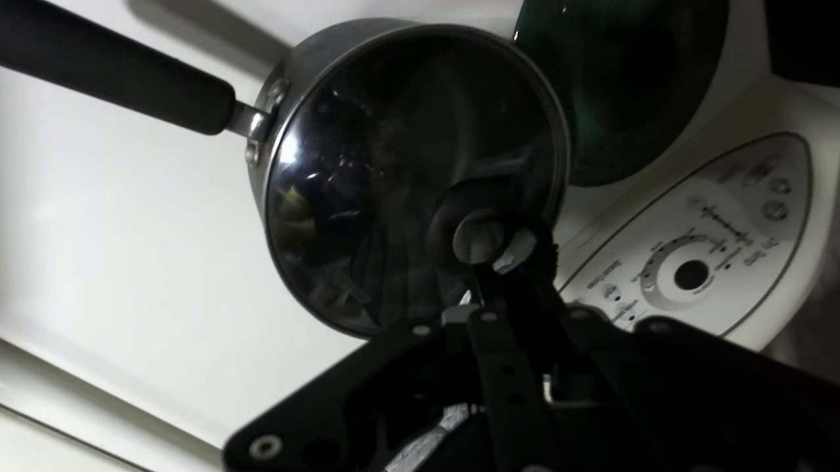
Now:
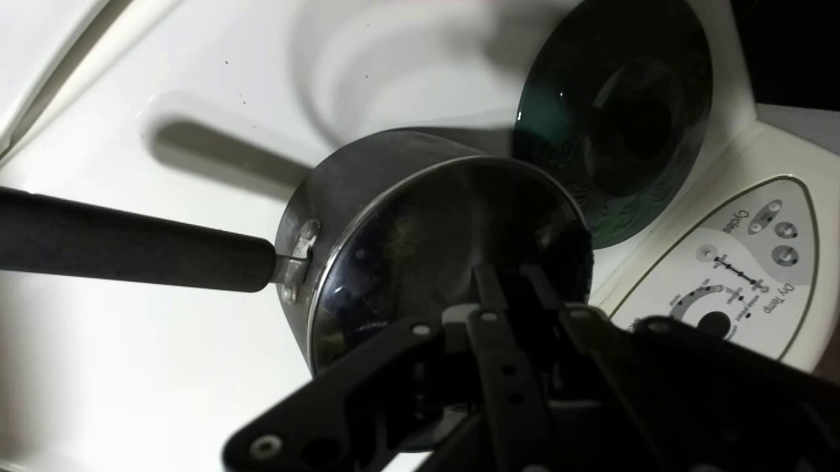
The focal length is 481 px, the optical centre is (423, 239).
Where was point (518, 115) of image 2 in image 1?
[517, 26]
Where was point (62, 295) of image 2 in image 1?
[29, 142]
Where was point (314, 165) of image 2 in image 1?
[295, 44]
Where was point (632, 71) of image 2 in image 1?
out of view
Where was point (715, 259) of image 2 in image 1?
[703, 209]
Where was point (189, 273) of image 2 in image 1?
[140, 94]
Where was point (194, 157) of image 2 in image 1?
[172, 16]
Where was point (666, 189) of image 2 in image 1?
[663, 131]
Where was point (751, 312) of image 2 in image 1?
[731, 263]
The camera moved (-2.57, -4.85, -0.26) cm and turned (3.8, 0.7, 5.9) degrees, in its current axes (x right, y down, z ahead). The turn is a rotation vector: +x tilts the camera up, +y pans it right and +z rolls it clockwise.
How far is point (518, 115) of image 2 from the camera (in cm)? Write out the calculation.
In image 1: (517, 26)
Lens distortion: small
Without the rotation = (517, 26) rotated by (-3.8, -0.7, -5.9) degrees = (488, 56)
Shift in y = 56 - 115 = -59 px
Pixels from centre = 56 - 239 = -183 px
Depth = (focal length * move down - pixels from centre * move ahead) / shift = (481 * (-4.85) - (-183) * (-0.26)) / (-59) = (-2332.85 - 47.58) / (-59) = -2380.43 / (-59) = 40.3 cm
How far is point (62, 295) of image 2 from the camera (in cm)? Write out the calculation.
In image 1: (29, 142)
Lens distortion: small
Without the rotation = (29, 142) rotated by (-3.8, -0.7, -5.9) degrees = (16, 215)
Shift in y = 215 - 295 = -80 px
Pixels from centre = 215 - 239 = -24 px
Depth = (focal length * move down - pixels from centre * move ahead) / shift = (481 * (-4.85) - (-24) * (-0.26)) / (-80) = (-2332.85 - 6.24) / (-80) = -2339.09 / (-80) = 29.2 cm
